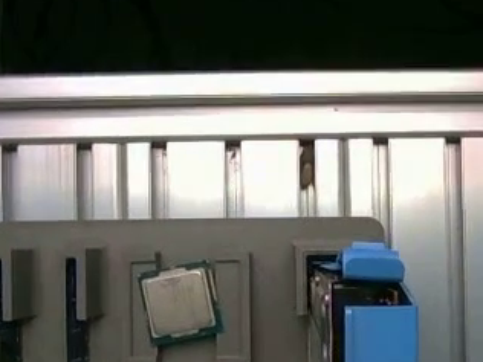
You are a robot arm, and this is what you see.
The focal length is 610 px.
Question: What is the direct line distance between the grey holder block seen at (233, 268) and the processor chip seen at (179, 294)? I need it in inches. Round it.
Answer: Best guess: 1 inch.

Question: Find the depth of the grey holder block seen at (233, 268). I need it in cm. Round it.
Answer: Somewhere near 31 centimeters.

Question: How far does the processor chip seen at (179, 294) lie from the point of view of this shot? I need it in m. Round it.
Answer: 0.30 meters, roughly.

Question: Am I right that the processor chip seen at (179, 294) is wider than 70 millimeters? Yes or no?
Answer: no

